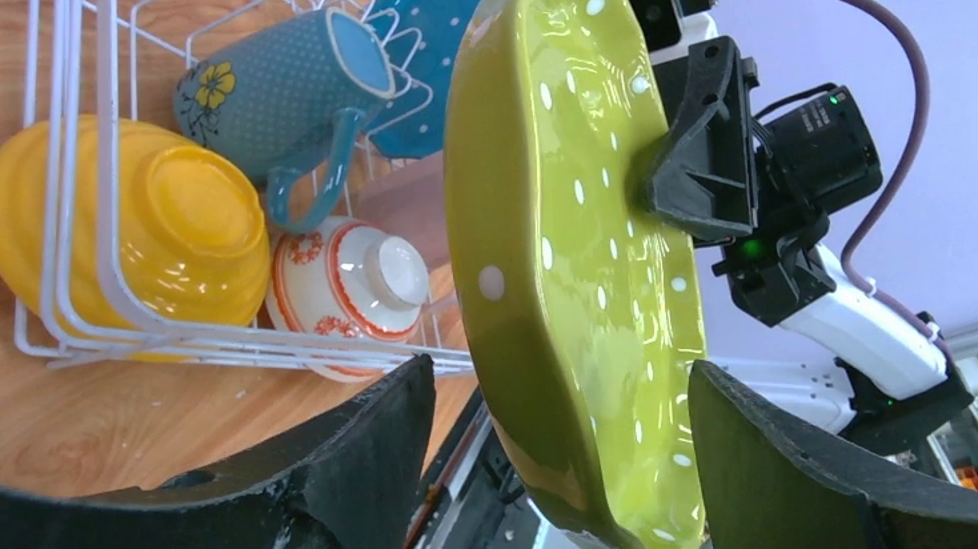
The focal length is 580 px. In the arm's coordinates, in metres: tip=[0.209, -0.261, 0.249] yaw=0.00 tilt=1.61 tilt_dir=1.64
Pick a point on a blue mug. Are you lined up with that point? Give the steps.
Blue mug: at (279, 100)
Going straight down, the gripper lands at: (76, 544)
Gap right in the picture: about -0.055 m, after correcting for the viewing angle (in raw pixels, the point is right of the landing spot)
Gap up in the picture: about 0.198 m
Picture right, in the arm's axes = (cos(yaw), sin(yaw)) = (cos(0.00), sin(0.00)) = (1.000, 0.000)
Picture up, in the arm's axes = (-sin(yaw), cos(yaw)) = (0.000, 1.000)
Move = gap right * picture right + gap up * picture up = -0.055 * (1.000, 0.000) + 0.198 * (0.000, 1.000) = (-0.055, 0.198) m
Target = tip + move = (0.209, -0.261) + (-0.055, 0.198) = (0.154, -0.063) m
Length of the move = sqrt((-0.055)^2 + 0.198^2) = 0.205 m
Lined up (within 0.02 m)? 0.205 >= 0.02, so no
